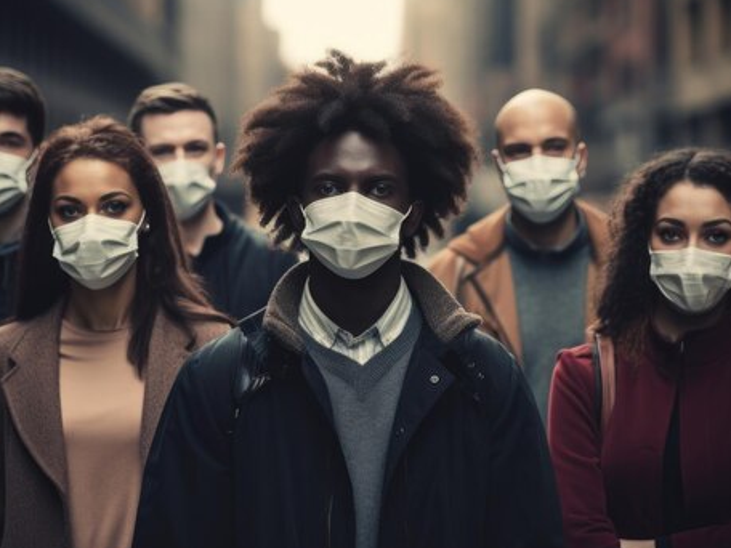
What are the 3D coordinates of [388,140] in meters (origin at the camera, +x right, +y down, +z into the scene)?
(0.05, -0.32, 3.31)

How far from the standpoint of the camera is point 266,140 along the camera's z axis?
3.44 meters

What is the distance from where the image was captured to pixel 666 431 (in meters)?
4.01

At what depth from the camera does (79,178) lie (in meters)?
4.33

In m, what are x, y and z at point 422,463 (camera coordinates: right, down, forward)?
(0.13, 0.42, 3.12)

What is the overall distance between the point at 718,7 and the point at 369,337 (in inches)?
1708

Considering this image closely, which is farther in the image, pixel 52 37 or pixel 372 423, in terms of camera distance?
pixel 52 37

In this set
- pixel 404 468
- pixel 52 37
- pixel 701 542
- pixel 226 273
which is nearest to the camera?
pixel 404 468

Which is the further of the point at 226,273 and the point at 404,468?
the point at 226,273

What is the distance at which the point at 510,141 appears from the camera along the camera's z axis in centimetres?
585

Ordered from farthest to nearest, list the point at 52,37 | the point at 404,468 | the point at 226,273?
the point at 52,37 → the point at 226,273 → the point at 404,468

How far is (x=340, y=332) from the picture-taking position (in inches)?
129

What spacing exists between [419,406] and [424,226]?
68 centimetres

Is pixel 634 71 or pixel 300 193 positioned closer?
pixel 300 193

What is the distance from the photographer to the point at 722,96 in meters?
43.4

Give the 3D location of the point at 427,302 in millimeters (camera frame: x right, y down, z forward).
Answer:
(147, 67, 3329)

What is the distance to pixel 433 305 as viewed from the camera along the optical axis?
3.32 metres

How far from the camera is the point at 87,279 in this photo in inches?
169

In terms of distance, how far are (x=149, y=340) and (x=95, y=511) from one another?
0.56 metres

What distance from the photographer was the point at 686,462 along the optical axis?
13.0 feet

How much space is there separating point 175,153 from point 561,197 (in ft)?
5.61

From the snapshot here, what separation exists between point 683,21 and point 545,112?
45.5 metres

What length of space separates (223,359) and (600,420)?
1.34m
